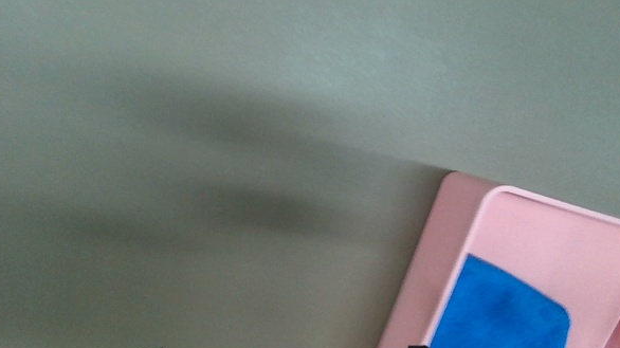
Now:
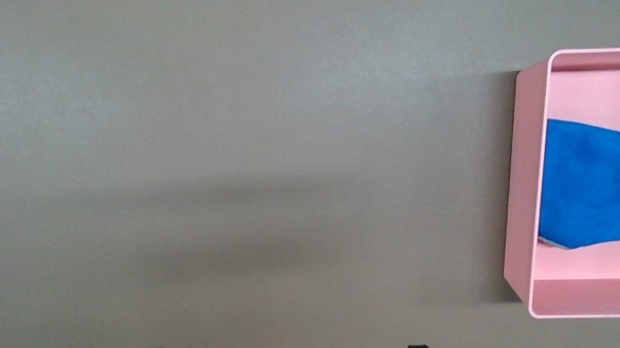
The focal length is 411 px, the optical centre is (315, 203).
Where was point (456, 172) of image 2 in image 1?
[320, 285]
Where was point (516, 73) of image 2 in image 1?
[446, 173]
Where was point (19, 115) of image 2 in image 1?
out of view
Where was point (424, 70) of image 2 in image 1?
[314, 126]
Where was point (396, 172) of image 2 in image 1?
[233, 260]
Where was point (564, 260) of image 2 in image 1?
out of view
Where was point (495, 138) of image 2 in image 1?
[389, 254]
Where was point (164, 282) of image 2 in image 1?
out of view
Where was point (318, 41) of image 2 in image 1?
[159, 25]
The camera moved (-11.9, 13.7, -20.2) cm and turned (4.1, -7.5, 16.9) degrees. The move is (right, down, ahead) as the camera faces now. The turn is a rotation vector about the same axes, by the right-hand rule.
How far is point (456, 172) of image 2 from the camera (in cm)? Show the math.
In image 1: (320, 285)
Lens distortion: small
With the camera's turn undone = (320, 285) rotated by (-4.1, 7.5, -16.9) degrees = (403, 304)
Parallax in y = 304 - 172 = 132 px
Pixels from centre = 304 - 203 = 101 px
Depth = (focal length * move down - pixels from centre * move ahead) / parallax = (411 * 13.7 - 101 * (-20.2)) / 132 = (5630.7 - (-2040.2)) / 132 = 7670.9 / 132 = 58.1 cm
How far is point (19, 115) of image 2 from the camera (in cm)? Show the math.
In image 1: out of view, so can't triangulate
Estimated depth ~ 59.1 cm
